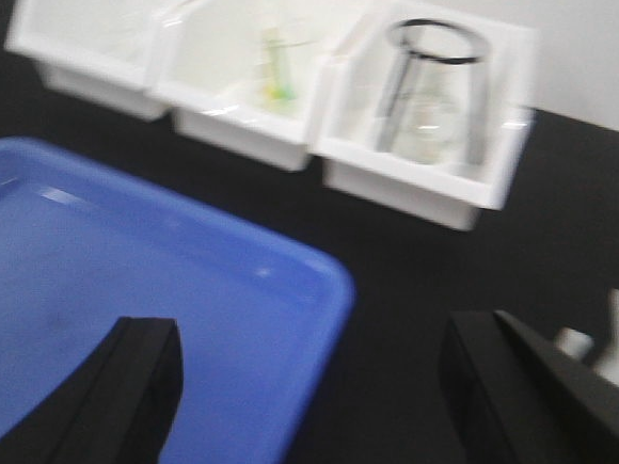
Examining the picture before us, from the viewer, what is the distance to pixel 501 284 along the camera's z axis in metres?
0.437

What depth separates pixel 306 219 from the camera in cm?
46.3

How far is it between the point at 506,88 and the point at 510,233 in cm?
13.9

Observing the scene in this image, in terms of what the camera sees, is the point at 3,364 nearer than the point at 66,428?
No

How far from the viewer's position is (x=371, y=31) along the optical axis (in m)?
0.489

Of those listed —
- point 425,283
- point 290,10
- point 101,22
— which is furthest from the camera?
point 290,10

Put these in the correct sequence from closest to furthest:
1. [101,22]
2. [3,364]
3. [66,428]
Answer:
1. [66,428]
2. [3,364]
3. [101,22]

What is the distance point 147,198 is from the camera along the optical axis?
0.418 metres

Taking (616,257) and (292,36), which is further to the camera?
(292,36)

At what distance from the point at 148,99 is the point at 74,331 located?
257mm

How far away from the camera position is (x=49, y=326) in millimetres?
364

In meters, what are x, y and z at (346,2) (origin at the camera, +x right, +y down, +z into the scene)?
(0.041, -0.256, 0.584)

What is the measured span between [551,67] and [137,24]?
1.534 feet

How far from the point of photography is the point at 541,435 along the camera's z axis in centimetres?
8.1

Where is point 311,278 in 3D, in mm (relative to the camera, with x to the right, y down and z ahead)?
(1, 34, 390)

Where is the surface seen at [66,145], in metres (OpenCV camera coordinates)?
(-0.225, -0.080, 0.493)

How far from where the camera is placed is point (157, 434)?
0.322 ft

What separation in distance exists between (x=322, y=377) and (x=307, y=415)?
0.029 meters

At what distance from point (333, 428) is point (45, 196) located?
299 millimetres

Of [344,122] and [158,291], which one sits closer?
[158,291]

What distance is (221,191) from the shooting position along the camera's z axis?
47.3cm

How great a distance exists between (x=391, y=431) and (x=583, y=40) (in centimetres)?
48.2

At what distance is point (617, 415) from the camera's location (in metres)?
0.075
